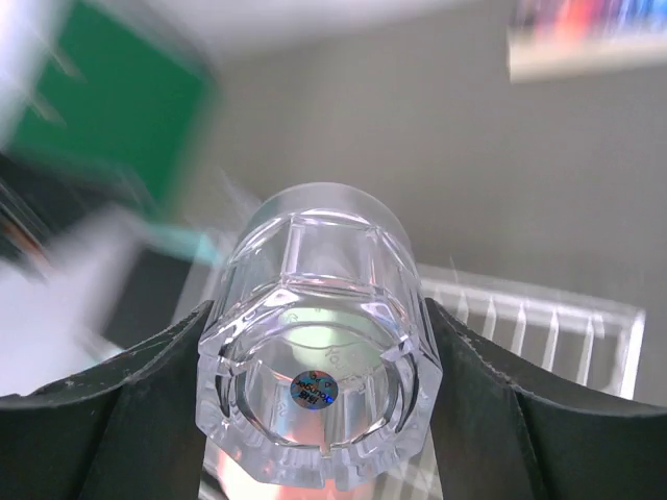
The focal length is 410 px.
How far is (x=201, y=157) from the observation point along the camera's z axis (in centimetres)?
76.0

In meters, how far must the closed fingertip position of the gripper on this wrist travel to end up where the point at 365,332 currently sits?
0.042

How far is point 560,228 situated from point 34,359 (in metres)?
0.849

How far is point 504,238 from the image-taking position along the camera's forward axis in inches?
17.15

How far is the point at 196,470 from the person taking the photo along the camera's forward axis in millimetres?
103

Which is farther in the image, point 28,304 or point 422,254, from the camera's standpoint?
point 28,304

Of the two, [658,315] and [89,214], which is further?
[658,315]

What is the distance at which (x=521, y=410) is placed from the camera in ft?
0.210

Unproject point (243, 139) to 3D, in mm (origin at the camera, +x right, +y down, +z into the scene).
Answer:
(-157, -200, 713)

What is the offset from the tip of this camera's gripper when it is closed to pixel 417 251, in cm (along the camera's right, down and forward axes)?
(10.3, -2.2, 33.4)

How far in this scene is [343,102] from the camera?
2.018ft

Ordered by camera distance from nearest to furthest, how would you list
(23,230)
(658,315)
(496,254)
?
1. (23,230)
2. (658,315)
3. (496,254)

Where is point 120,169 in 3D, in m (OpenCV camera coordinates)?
(-0.361, -0.143, 0.687)

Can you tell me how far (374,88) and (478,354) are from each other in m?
0.564

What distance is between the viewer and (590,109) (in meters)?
0.429

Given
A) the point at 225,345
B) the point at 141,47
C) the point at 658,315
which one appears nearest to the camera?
the point at 225,345

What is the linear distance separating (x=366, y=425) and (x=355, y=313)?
3.4cm

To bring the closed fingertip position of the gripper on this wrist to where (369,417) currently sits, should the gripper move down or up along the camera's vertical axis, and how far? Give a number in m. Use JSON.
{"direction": "down", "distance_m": 0.026}

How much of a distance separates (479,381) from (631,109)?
459 mm

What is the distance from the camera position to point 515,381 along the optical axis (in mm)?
78

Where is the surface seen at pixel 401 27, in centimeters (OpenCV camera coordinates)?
(10.1, -33.5, 60.1)

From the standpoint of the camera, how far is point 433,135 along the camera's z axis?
51.8 cm

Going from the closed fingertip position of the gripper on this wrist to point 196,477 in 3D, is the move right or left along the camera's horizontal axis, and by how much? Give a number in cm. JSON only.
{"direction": "left", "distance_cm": 3.1}

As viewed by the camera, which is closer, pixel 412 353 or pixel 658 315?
pixel 412 353

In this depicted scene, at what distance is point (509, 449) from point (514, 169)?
17.28 inches

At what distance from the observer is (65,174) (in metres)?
0.275

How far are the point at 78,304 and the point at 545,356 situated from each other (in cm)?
77.7
